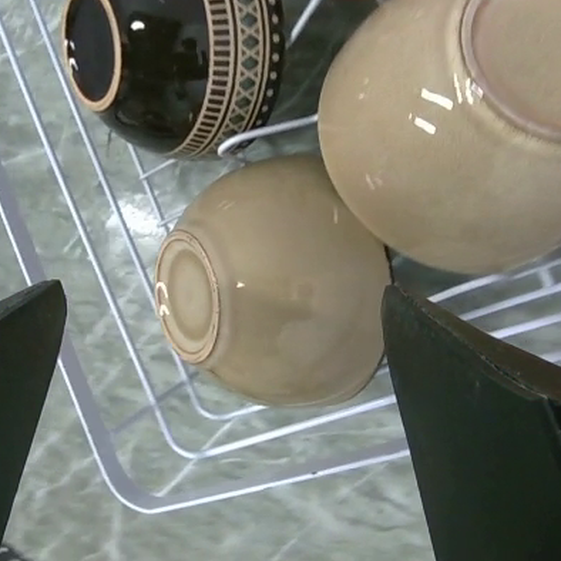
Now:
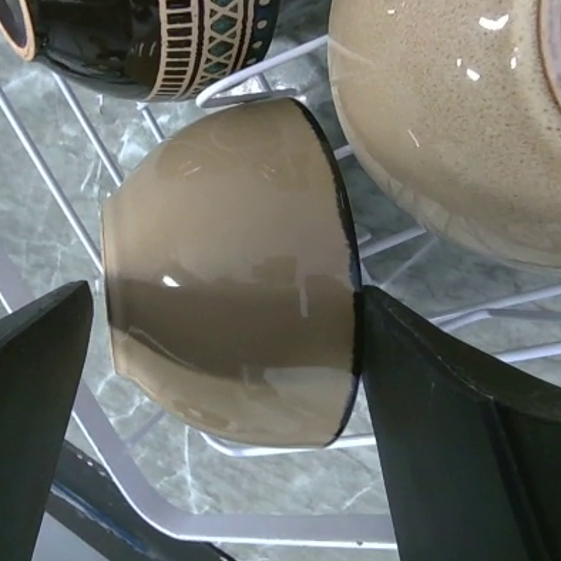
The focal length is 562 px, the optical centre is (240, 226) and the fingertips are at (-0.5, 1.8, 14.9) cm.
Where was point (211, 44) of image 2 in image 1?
[232, 115]
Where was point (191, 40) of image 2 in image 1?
[221, 109]
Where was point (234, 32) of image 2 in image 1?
[247, 109]
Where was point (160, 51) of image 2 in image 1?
[199, 113]
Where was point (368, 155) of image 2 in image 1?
[345, 194]
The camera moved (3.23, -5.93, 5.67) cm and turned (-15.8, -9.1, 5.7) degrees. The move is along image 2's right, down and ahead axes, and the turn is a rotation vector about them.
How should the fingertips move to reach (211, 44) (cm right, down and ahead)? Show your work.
Same point in image 1: (232, 115)
Lens distortion: small
Without the rotation = (232, 115) rotated by (15.8, 9.1, -5.7) degrees = (305, -65)
Disparity in y = -65 - 44 = -109 px
Pixels from centre = -65 - 226 = -291 px
Depth = (focal length * move down - pixels from centre * move ahead) / disparity = (562 * (-5.93) - (-291) * 5.67) / (-109) = (-3332.66 - (-1649.97)) / (-109) = -1682.69 / (-109) = 15.4 cm
Right of the camera = (x - centre x) * depth / focal length = (211 - 240) * 15.4 / 562 = -0.8 cm
Down from the camera = (y - centre y) * depth / focal length = (44 - 226) * 15.4 / 562 = -5.0 cm
Offset = (right, down, depth) - fingertips = (-0.8, -5.0, 15.4) - (-0.5, 1.8, 14.9) = (-0.3, -6.8, 0.5) cm
Between the fingers? no
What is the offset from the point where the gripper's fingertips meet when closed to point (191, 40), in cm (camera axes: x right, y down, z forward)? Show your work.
Same point in image 1: (221, 109)
Lens distortion: small
Without the rotation = (221, 109) rotated by (15.8, 9.1, -5.7) degrees = (293, -70)
Disparity in y = -70 - 40 = -110 px
Pixels from centre = -70 - 226 = -296 px
Depth = (focal length * move down - pixels from centre * move ahead) / disparity = (562 * (-5.93) - (-296) * 5.67) / (-110) = (-3332.66 - (-1678.32)) / (-110) = -1654.34 / (-110) = 15.0 cm
Right of the camera = (x - centre x) * depth / focal length = (191 - 240) * 15.0 / 562 = -1.3 cm
Down from the camera = (y - centre y) * depth / focal length = (40 - 226) * 15.0 / 562 = -5.0 cm
Offset = (right, down, depth) - fingertips = (-1.3, -5.0, 15.0) - (-0.5, 1.8, 14.9) = (-0.8, -6.8, 0.1) cm
Between the fingers? no
